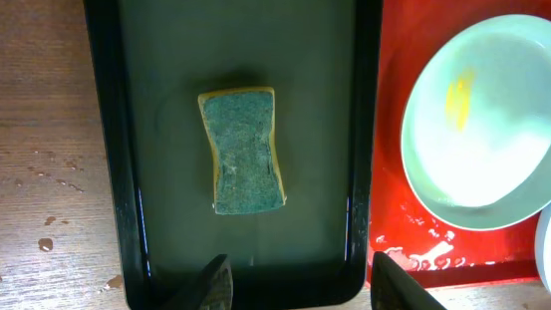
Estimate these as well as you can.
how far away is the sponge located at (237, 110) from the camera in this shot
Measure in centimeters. 23.3 cm
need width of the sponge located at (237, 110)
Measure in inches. 1.8 in
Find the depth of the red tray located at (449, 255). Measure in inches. 12.7 in
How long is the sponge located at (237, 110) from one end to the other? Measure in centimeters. 9.4 cm
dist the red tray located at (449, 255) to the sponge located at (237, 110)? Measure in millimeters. 252 mm
